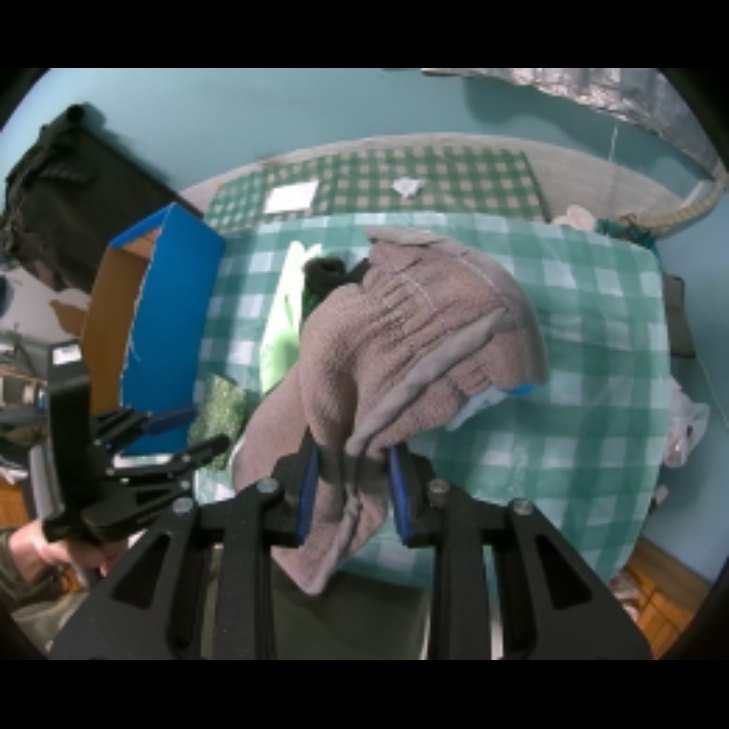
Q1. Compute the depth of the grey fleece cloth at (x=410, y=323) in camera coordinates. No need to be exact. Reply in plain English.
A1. The grey fleece cloth at (x=410, y=323) is at a depth of 9 cm.

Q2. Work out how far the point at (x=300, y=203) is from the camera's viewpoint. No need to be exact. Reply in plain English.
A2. Along the camera's viewing axis, the point at (x=300, y=203) is 76 cm out.

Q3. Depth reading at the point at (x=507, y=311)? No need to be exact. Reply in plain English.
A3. Seen from the camera, the point at (x=507, y=311) lies at a depth of 8 cm.

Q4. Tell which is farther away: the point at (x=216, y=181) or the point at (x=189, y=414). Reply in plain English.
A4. Comparing the point at (x=189, y=414) and the point at (x=216, y=181), the more distant object is the point at (x=216, y=181).

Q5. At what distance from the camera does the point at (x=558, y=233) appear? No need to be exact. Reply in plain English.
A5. The point at (x=558, y=233) lies at roughly 22 cm from the camera.

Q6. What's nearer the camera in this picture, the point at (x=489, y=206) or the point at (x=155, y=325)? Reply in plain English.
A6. In the comparison between the point at (x=489, y=206) and the point at (x=155, y=325), the closer to the camera is the point at (x=155, y=325).

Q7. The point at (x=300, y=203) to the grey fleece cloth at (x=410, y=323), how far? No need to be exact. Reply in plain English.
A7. The Euclidean distance from the point at (x=300, y=203) to the grey fleece cloth at (x=410, y=323) measures 85 cm.

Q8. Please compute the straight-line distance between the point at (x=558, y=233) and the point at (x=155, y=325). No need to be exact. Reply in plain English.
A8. The segment joining the point at (x=558, y=233) and the point at (x=155, y=325) has a length of 47 cm.

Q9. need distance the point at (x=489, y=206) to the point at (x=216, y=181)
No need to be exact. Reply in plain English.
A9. Taking depth into account, the point at (x=489, y=206) and the point at (x=216, y=181) are 105 cm apart.

